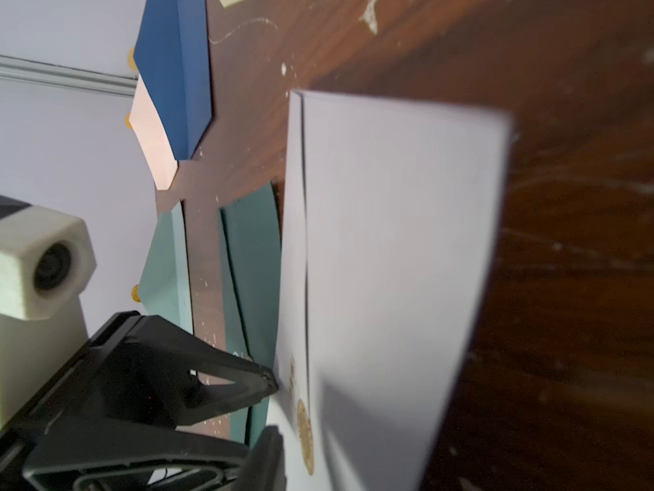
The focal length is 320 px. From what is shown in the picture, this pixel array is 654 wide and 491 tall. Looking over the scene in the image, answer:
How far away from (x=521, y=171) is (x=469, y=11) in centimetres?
4.0

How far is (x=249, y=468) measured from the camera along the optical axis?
0.074 metres

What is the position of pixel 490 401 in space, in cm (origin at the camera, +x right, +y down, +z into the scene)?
(3.9, 3.5, 7.8)

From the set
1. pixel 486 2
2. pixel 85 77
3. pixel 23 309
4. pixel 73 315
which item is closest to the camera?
pixel 486 2

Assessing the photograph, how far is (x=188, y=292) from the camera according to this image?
0.395 meters

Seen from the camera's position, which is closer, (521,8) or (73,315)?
(521,8)

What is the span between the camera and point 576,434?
6.4 centimetres

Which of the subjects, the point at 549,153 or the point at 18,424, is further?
the point at 18,424

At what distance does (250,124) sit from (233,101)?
0.047 metres

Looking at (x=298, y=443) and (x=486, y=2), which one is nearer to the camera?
(x=486, y=2)

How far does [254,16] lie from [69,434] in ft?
0.742

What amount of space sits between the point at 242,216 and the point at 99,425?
0.453 feet

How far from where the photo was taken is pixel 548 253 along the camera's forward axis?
0.223 feet

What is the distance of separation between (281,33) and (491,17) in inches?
4.82

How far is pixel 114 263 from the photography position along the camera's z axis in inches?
28.07

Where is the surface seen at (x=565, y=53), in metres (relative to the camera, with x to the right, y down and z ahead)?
(0.045, -0.034, 0.065)

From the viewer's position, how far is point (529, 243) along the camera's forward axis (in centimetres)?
7.1

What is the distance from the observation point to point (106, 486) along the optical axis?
130mm

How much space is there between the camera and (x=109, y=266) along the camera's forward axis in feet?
2.320

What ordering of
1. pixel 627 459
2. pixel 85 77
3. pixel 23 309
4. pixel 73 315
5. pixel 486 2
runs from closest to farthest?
pixel 627 459 < pixel 486 2 < pixel 23 309 < pixel 73 315 < pixel 85 77

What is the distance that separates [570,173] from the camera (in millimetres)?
64

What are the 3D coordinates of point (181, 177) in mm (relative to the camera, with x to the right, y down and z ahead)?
(-192, -83, 415)

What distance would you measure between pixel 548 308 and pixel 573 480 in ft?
0.104
